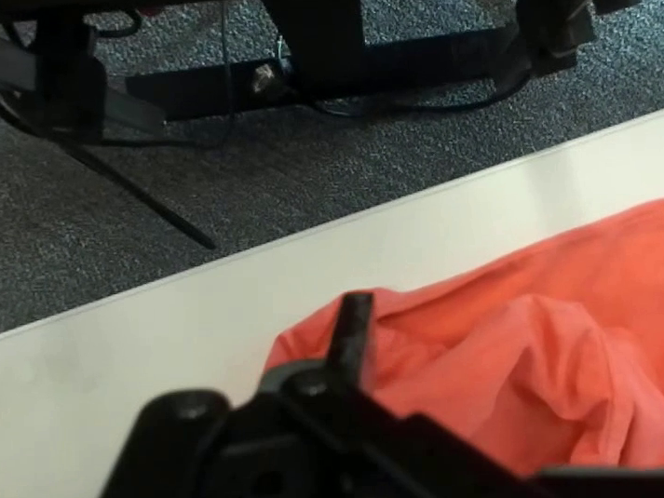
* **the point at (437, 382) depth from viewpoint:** 0.275 meters
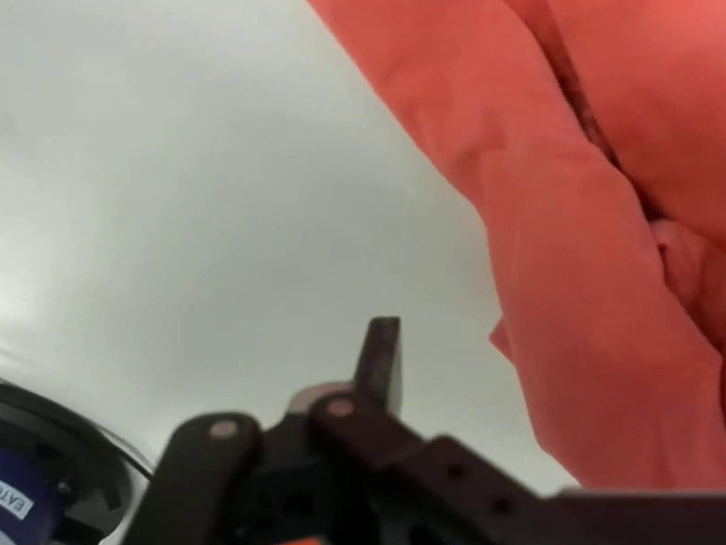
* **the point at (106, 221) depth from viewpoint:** 0.369 meters
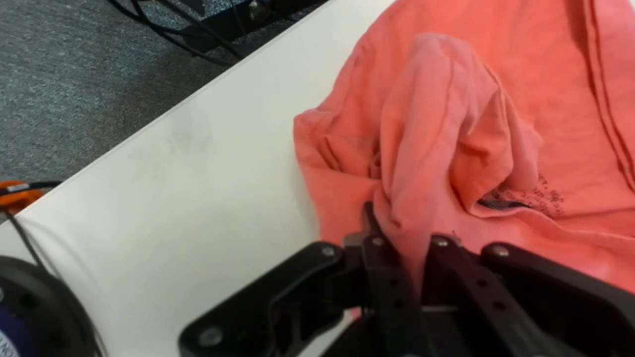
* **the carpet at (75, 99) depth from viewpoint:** 1.072 meters
